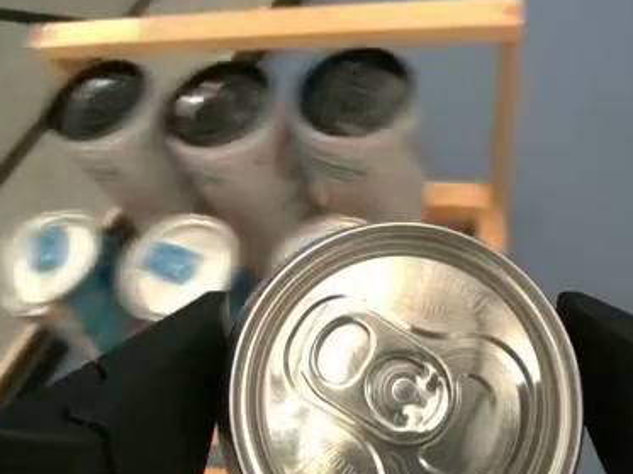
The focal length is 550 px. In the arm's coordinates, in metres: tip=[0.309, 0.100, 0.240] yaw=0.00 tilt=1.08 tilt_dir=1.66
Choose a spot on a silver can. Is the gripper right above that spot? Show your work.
Silver can: at (403, 371)
Spot straight below the gripper: (395, 318)
Gap right in the image ≈ 0.001 m
Gap up in the image ≈ -0.013 m
Image right, in the arm's axes = (cos(yaw), sin(yaw)) = (cos(0.00), sin(0.00)) = (1.000, 0.000)
Image up, in the arm's axes = (-sin(yaw), cos(yaw)) = (0.000, 1.000)
Move = gap right × image right + gap up × image up = 0.001 × (1.000, 0.000) + (-0.013) × (0.000, 1.000) = (0.001, -0.013) m
New position = tip + move = (0.309, 0.100) + (0.001, -0.013) = (0.310, 0.087) m
Distance to move = √(0.001² + (-0.013)²) = 0.013 m
Lined up (within 0.02 m)? 0.013 < 0.02, so yes
